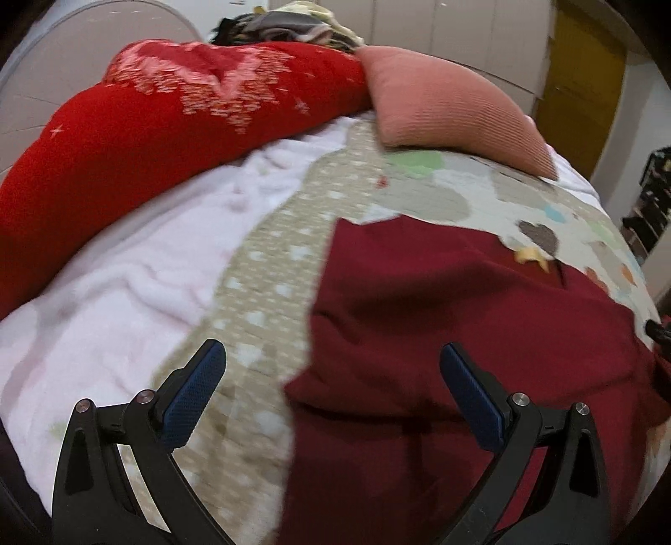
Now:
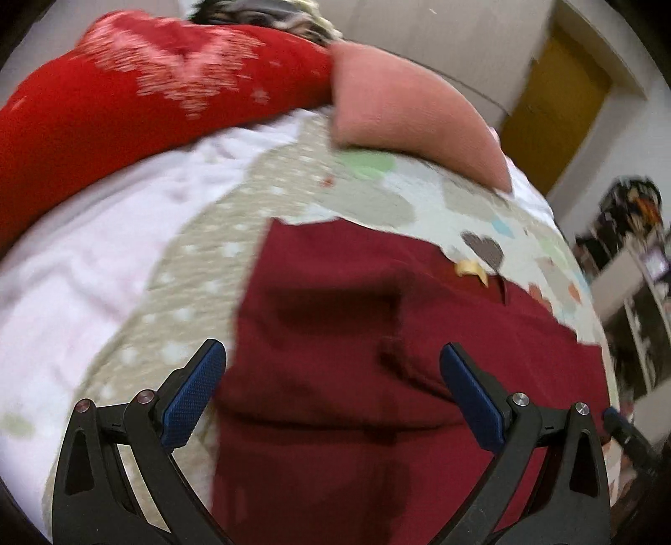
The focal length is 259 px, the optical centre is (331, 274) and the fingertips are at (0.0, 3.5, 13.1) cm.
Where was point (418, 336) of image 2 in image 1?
[487, 323]
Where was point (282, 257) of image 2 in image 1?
[350, 256]
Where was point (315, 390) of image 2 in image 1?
[391, 382]
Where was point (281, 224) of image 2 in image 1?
[345, 226]
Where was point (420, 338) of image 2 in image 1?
[489, 325]
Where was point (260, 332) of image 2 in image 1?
[334, 330]
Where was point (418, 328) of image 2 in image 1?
[488, 315]
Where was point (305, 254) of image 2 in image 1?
[372, 252]
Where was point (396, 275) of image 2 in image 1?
[461, 266]
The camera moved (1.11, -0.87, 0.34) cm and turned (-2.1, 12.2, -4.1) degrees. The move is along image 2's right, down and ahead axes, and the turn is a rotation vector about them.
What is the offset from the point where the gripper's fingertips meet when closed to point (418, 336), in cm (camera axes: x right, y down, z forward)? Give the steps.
In image 1: (487, 323)
Lens distortion: too large to triangulate
Depth by eye ≈ 18.5 cm
Right of the camera ≈ 6.6 cm
Down from the camera ≈ 4.7 cm
Offset = (right, down, depth) − fingertips = (6.6, 4.7, 18.5) − (0.0, 3.5, 13.1) = (6.6, 1.2, 5.4) cm
Is that point where the fingertips would close? no
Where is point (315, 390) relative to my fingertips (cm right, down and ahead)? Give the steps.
In image 1: (391, 382)
Lens distortion: small
Without the rotation = (391, 382) rotated by (2.1, -12.2, 4.1) degrees = (327, 371)
Disparity in y = 371 − 390 = -19 px
Pixels from centre = 371 − 274 = 97 px
Depth = (focal length × move down − pixels from centre × move ahead) ÷ disparity = (259 × (-0.87) − 97 × 0.34) ÷ (-19) = (-225.33 − 32.98) ÷ (-19) = -258.31 ÷ (-19) = 13.6 cm
Right of the camera ≈ -0.9 cm
Down from the camera ≈ 6.6 cm
Offset = (right, down, depth) − fingertips = (-0.9, 6.6, 13.6) − (0.0, 3.5, 13.1) = (-0.9, 3.1, 0.5) cm
Is that point where the fingertips would close? no
